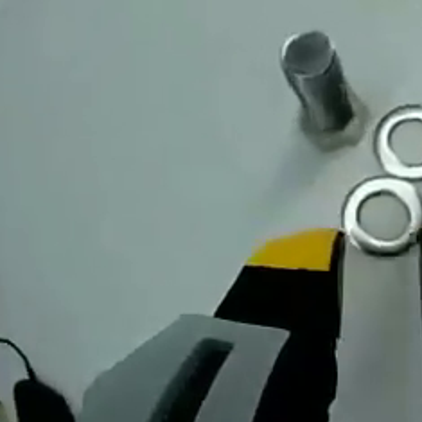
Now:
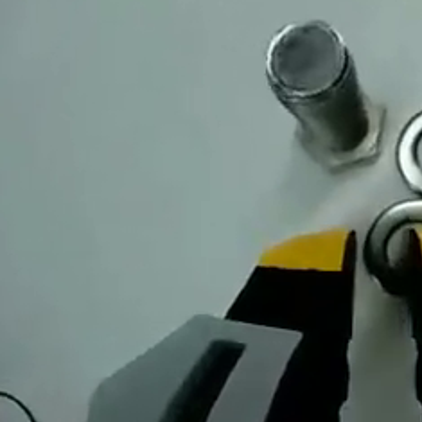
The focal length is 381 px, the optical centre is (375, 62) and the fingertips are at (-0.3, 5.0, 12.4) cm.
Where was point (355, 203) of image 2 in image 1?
[339, 177]
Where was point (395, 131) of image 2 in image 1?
[374, 122]
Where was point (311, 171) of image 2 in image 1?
[306, 149]
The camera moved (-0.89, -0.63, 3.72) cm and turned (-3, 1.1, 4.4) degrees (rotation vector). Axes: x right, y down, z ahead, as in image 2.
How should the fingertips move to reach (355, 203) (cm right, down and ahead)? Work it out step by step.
Same point in image 1: (339, 177)
Lens distortion: small
With the camera's turn undone = (339, 177) rotated by (3, -1.1, -4.4) degrees = (340, 158)
Disparity in y = 158 - 203 = -45 px
Pixels from centre = 158 - 62 = 96 px
Depth = (focal length * move down - pixels from centre * move ahead) / disparity = (381 * (-0.63) - 96 * 3.72) / (-45) = (-240.03 - 357.12) / (-45) = -597.15 / (-45) = 13.3 cm
Right of the camera ≈ -0.7 cm
Down from the camera ≈ 5.2 cm
From the fingertips = (right, down, depth) - fingertips = (-0.7, 5.2, 13.3) - (-0.3, 5.0, 12.4) = (-0.4, 0.2, 0.9) cm
Between the fingers? maybe
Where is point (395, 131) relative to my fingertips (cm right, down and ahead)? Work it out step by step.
Same point in image 1: (374, 122)
Lens distortion: small
With the camera's turn undone = (374, 122) rotated by (3, -1.1, -4.4) degrees = (371, 102)
Disparity in y = 102 - 131 = -29 px
Pixels from centre = 102 - 62 = 40 px
Depth = (focal length * move down - pixels from centre * move ahead) / disparity = (381 * (-0.63) - 40 * 3.72) / (-29) = (-240.03 - 148.8) / (-29) = -388.83 / (-29) = 13.4 cm
Right of the camera = (x - centre x) * depth / focal length = (395 - 375) * 13.4 / 381 = 0.7 cm
Down from the camera = (y - centre y) * depth / focal length = (131 - 62) * 13.4 / 381 = 2.4 cm
From the fingertips = (right, down, depth) - fingertips = (0.7, 2.4, 13.4) - (-0.3, 5.0, 12.4) = (1.0, -2.6, 1.0) cm
Between the fingers? no
